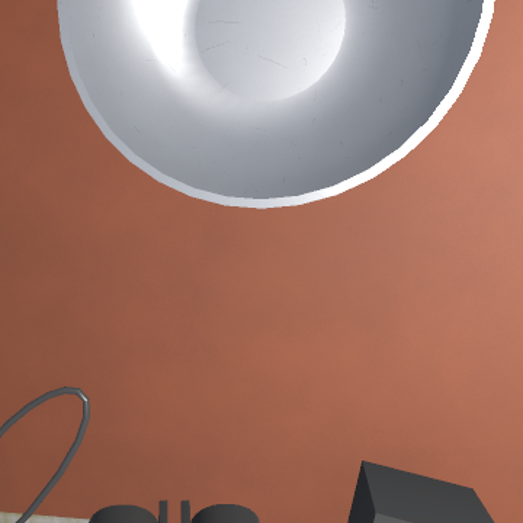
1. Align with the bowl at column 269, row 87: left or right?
Right, as far as I can tell.
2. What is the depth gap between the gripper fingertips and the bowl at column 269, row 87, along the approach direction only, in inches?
Close to 6.0 inches.
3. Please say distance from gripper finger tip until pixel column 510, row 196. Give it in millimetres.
Approximately 177 millimetres.
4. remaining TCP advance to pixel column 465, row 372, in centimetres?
Roughly 10.5 centimetres.
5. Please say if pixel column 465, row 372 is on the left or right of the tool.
From what I can see, right.
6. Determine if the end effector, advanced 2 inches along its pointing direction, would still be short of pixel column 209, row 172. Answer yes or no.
Yes
